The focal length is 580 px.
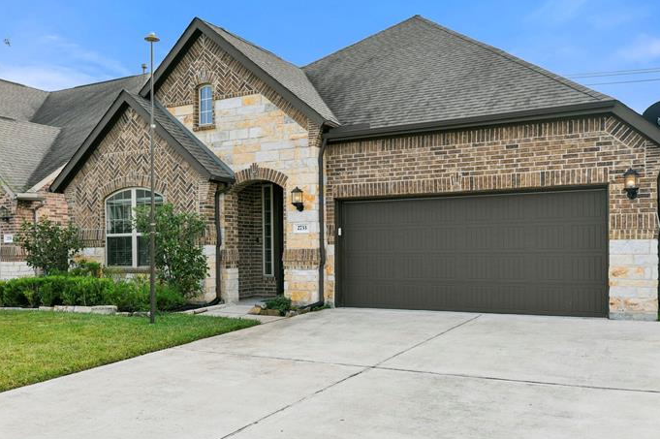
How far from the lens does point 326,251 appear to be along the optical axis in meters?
12.9

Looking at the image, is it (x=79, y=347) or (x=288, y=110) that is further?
(x=288, y=110)

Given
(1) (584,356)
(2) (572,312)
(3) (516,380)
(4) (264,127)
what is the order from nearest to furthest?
(3) (516,380) → (1) (584,356) → (2) (572,312) → (4) (264,127)

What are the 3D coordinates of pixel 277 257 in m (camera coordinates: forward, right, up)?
(14.88, -1.36, -0.98)

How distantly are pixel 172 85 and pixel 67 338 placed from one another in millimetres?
7878

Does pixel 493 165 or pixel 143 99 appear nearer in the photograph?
pixel 493 165

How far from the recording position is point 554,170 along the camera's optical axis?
11.3 m

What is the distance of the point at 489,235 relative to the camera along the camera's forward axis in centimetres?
1189

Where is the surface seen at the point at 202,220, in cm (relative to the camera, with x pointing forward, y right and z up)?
(1282, -286, -3)

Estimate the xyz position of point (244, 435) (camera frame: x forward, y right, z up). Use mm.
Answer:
(4477, -675, -1710)

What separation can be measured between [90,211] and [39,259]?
1.71 m

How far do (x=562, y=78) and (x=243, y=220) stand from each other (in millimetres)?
7698

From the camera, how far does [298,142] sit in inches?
511

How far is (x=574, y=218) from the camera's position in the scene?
11.4m

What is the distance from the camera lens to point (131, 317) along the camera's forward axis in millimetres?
10929

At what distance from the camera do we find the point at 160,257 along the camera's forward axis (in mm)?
12618

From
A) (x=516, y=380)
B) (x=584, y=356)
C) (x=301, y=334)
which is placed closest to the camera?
(x=516, y=380)

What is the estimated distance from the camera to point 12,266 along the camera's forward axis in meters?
15.7

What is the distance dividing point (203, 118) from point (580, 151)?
331 inches

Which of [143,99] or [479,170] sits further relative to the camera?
[143,99]

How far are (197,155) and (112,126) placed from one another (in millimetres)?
2703

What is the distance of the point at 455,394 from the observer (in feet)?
18.9

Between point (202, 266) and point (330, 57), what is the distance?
734 centimetres
